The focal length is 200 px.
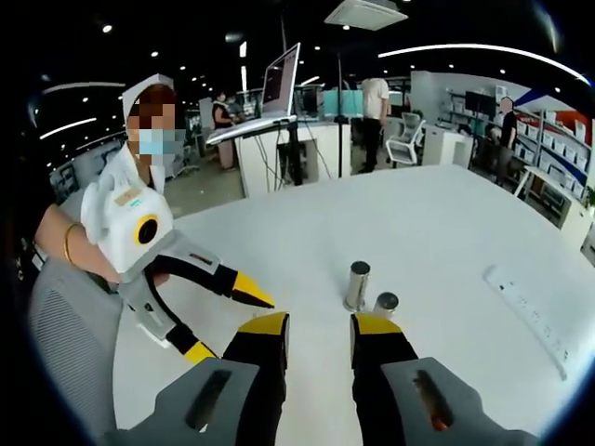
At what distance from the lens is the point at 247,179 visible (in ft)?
6.006

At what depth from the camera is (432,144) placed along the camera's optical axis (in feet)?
8.171

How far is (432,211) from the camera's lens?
0.380 meters

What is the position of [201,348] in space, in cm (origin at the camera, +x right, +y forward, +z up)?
(-8.5, 11.6, -9.6)

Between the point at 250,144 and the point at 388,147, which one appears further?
the point at 388,147

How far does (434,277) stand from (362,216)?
0.184 metres

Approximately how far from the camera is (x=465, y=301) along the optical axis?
190mm

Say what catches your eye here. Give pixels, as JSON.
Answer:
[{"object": "flat white strip", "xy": [530, 307]}]

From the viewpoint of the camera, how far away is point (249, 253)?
0.306 metres

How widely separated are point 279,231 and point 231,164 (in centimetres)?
339.9

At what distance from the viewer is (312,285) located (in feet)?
0.809

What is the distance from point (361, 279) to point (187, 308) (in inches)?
8.87

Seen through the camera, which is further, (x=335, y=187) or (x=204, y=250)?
(x=335, y=187)

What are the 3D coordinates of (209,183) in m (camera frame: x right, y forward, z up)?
(-1.606, 2.825, 0.698)

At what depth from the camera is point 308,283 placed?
0.820 ft

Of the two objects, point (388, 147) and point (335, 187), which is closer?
point (335, 187)

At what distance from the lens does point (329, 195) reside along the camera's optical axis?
45.7 centimetres

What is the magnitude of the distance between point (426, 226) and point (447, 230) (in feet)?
0.157
